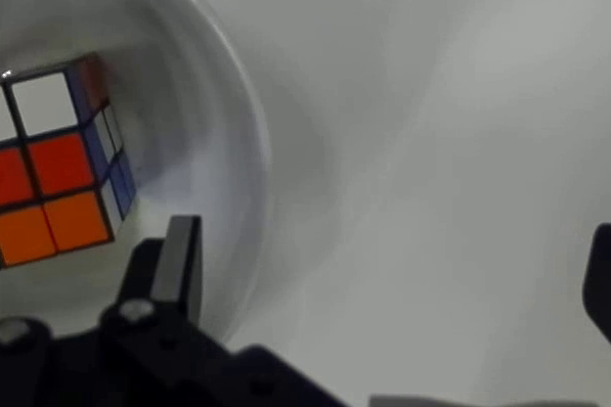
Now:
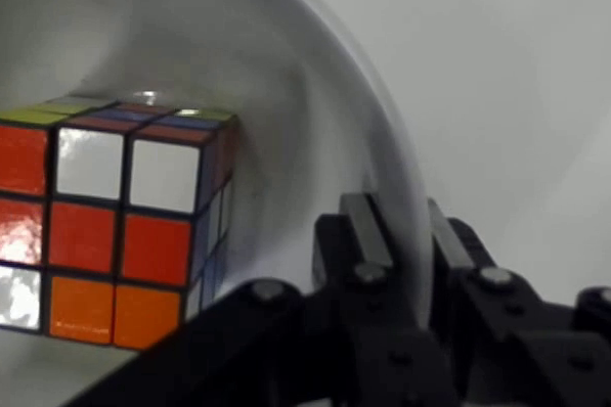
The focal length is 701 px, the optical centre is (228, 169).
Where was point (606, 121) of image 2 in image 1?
[577, 6]
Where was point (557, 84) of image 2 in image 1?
out of view
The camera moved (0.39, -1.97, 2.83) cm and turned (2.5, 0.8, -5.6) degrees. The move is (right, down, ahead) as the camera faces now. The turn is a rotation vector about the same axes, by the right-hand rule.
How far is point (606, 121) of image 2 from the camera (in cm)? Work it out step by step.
In image 1: (577, 6)
Lens distortion: small
Corrected for the turn = (577, 6) rotated by (-2.5, -0.8, 5.6) degrees = (575, 73)
Parallax in y = 73 - 121 = -48 px
Pixels from centre = 73 - 169 = -96 px
Depth = (focal length * move down - pixels from centre * move ahead) / parallax = (701 * (-1.97) - (-96) * 2.83) / (-48) = (-1380.97 - (-271.68)) / (-48) = -1109.29 / (-48) = 23.1 cm
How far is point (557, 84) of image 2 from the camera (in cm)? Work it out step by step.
In image 1: out of view, so can't triangulate
Depth by eye ≈ 22.6 cm
